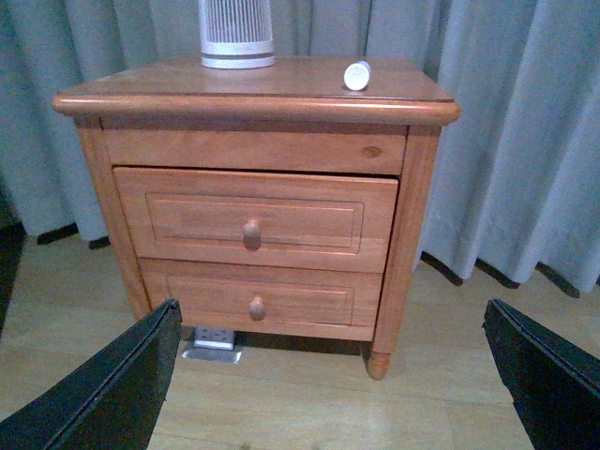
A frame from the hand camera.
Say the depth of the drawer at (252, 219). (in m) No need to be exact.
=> Maybe 0.51 m.
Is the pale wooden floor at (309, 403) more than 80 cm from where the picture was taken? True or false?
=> False
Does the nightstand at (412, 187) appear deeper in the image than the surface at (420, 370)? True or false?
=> False
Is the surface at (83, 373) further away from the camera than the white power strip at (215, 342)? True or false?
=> False
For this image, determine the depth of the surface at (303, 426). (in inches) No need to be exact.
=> I'd estimate 24 in.
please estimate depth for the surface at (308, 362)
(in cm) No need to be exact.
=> Roughly 71 cm from the viewpoint.
